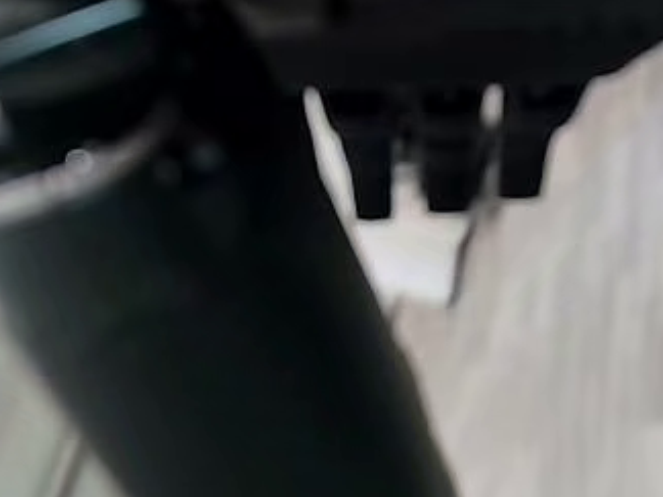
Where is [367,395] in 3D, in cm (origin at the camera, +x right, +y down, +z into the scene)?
(0.4, 1.7, 7.2)

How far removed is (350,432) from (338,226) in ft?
0.078

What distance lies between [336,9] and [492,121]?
0.435 feet

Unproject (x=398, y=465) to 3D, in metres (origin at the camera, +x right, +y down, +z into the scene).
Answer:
(0.008, 0.027, 0.076)

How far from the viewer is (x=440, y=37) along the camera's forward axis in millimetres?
60

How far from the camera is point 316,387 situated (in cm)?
6.9

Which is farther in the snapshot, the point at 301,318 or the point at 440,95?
the point at 440,95

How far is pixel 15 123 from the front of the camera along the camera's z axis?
0.059m

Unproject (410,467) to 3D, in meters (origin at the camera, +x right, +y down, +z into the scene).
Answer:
(0.010, 0.027, 0.077)

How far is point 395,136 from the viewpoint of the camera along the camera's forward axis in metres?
0.165

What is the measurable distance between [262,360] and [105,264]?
17 mm

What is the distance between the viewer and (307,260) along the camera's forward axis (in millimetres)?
65

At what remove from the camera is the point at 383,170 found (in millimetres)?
166

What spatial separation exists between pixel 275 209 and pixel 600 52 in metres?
0.038

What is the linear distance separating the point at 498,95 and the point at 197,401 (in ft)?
0.436

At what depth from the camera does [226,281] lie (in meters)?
0.062

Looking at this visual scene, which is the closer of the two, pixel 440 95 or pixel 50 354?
pixel 50 354

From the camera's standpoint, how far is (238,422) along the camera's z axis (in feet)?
0.224

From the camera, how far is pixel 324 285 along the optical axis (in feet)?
0.220
